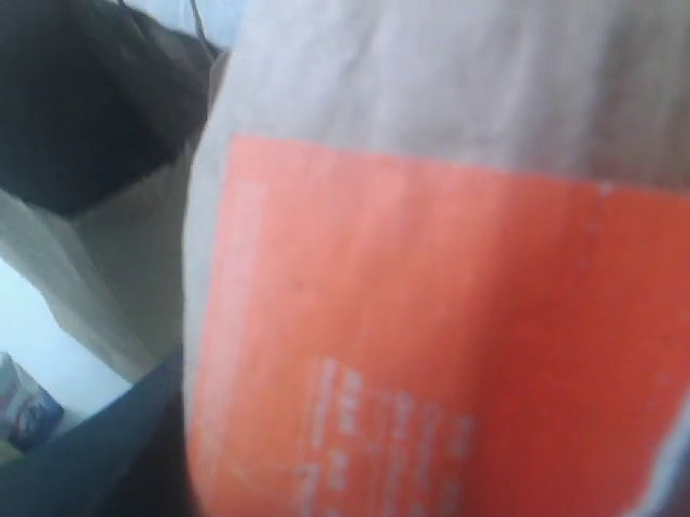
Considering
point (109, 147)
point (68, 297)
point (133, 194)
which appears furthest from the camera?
point (109, 147)

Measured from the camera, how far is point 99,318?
0.34 m

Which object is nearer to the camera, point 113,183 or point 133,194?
point 133,194

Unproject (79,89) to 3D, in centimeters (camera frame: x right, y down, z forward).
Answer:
(-20.6, -11.2, 41.7)

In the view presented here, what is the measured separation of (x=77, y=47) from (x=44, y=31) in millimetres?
25

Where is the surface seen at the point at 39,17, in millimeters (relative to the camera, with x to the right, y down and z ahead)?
(-212, -151, 372)

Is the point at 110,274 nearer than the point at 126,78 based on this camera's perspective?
Yes

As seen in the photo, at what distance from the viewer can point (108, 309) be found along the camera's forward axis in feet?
1.01

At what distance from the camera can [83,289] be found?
306 millimetres

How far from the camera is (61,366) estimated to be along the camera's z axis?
1.609ft

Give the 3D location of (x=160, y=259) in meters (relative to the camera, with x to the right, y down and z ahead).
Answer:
(-0.100, 0.013, 0.289)

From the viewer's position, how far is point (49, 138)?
412mm

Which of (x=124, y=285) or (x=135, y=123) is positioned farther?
(x=135, y=123)

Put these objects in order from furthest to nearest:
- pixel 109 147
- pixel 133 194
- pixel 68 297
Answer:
pixel 109 147
pixel 68 297
pixel 133 194

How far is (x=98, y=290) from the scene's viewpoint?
0.29 meters

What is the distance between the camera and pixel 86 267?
276 millimetres

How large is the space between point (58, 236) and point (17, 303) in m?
0.34

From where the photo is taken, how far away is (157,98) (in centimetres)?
41.1

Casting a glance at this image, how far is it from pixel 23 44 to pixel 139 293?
0.21 metres

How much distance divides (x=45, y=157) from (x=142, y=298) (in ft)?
0.62

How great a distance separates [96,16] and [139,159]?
12.6cm

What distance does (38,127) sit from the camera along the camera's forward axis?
15.83 inches

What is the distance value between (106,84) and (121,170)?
2.95 inches
